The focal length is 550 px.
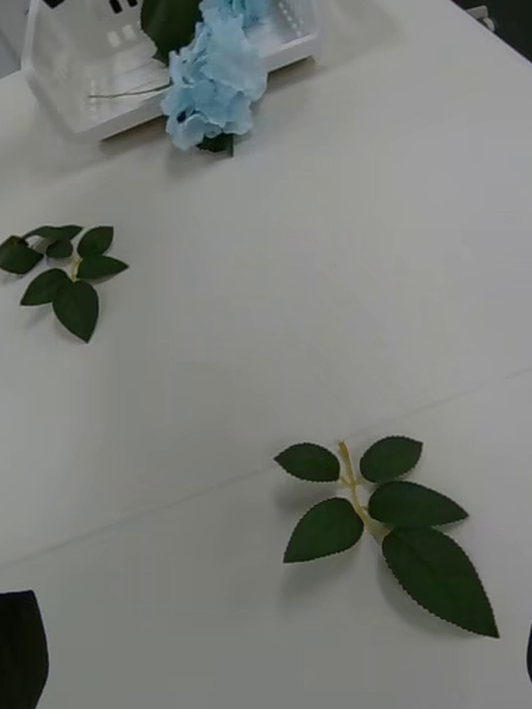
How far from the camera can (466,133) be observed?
1.760 feet

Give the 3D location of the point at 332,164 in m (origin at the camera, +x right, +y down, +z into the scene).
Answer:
(0.070, -0.199, 0.567)

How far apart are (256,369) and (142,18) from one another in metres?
0.519

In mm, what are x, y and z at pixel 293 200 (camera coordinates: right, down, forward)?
(28, -156, 553)

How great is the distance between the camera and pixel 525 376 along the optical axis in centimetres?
37.9

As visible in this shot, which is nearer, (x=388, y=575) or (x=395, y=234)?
(x=388, y=575)

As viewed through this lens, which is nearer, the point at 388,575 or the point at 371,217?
the point at 388,575

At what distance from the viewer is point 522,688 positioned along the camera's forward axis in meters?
0.287

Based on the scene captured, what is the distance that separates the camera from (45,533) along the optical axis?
0.420m

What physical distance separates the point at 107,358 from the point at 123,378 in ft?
0.109

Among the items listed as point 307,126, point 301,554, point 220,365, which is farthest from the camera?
point 307,126

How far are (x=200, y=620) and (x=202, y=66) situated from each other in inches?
20.87

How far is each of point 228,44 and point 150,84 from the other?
0.236 metres

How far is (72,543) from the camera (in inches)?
16.11

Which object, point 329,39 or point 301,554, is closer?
point 301,554

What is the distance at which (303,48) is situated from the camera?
660mm

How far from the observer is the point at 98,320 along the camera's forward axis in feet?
1.753

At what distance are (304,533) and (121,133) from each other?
602 mm

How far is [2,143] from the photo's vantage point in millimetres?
811

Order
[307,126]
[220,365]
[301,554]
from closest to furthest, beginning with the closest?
[301,554]
[220,365]
[307,126]

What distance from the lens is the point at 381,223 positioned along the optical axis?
19.71 inches

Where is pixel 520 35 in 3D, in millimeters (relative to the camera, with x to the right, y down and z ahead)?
(952, -1197, 1988)

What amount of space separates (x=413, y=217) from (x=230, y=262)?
175mm
